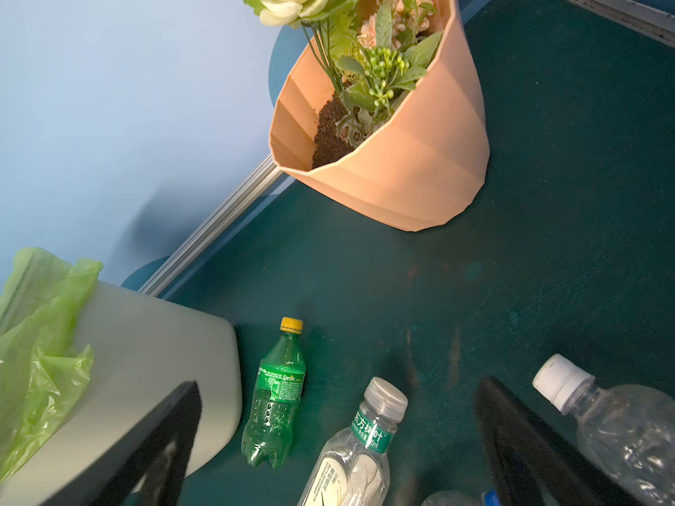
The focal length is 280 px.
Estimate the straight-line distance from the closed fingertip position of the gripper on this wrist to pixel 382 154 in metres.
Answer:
0.16

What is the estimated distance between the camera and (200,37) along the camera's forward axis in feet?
1.14

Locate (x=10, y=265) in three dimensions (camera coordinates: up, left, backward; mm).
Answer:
(-25, 696, -579)

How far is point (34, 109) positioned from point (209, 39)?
0.870ft

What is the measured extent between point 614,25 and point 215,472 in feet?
2.41

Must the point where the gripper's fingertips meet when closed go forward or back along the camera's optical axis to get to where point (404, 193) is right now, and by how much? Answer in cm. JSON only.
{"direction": "forward", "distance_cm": 15.4}

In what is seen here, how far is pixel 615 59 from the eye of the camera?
0.894 ft

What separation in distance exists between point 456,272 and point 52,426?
16.42 inches

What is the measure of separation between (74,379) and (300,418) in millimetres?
252

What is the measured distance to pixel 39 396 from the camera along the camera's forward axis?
10.29 inches

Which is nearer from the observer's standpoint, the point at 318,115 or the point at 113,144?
the point at 318,115

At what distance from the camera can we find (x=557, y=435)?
0.236 ft

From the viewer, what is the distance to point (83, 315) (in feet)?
1.08

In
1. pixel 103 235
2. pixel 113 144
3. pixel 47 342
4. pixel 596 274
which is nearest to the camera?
pixel 596 274

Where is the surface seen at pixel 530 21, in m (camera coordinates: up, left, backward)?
(0.269, -0.239, -0.340)

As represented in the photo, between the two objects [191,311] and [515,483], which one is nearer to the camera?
[515,483]

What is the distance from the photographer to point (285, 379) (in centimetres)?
36.3

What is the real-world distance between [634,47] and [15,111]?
2.412 ft

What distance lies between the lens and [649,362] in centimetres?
21.2

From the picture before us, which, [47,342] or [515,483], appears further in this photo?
[47,342]

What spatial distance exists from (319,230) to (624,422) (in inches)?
14.91

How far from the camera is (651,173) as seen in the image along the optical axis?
0.24 m

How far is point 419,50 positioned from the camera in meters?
0.20

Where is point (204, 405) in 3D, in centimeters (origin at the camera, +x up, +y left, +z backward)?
(-19.3, 18.3, -39.7)

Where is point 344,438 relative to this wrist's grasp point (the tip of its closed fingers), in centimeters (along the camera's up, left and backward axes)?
(-12.5, -1.0, -19.2)

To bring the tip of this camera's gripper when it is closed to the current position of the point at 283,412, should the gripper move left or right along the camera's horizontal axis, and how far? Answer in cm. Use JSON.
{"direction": "left", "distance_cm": 6.3}

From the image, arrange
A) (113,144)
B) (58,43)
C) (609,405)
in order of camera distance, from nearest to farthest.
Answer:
(609,405), (58,43), (113,144)
